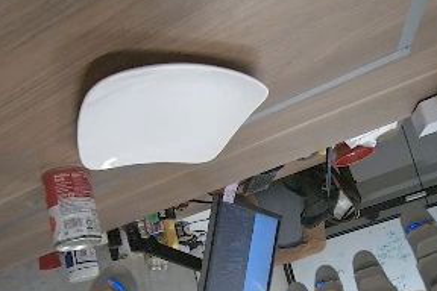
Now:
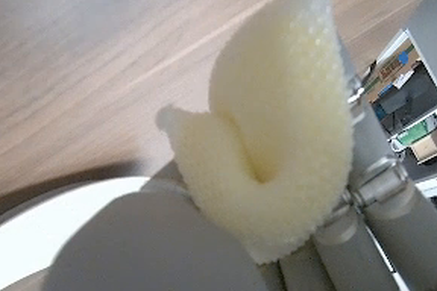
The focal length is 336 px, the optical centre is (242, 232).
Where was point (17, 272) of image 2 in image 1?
[137, 151]
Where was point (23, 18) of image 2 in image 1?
out of view
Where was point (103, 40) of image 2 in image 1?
out of view
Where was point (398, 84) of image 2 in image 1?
out of view
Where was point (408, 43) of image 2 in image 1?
out of view
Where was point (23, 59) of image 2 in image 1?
out of view
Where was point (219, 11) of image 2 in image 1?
out of view
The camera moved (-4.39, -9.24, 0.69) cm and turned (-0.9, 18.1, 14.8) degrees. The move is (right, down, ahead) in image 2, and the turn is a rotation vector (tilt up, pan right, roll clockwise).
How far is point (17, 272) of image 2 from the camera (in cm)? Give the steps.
In image 1: (137, 151)
Lens distortion: small, but non-square pixels can throw off triangulation
Depth by eye ~ 38.5 cm
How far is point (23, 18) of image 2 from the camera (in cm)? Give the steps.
In image 1: out of view, so can't triangulate
Depth by eye ~ 13.9 cm
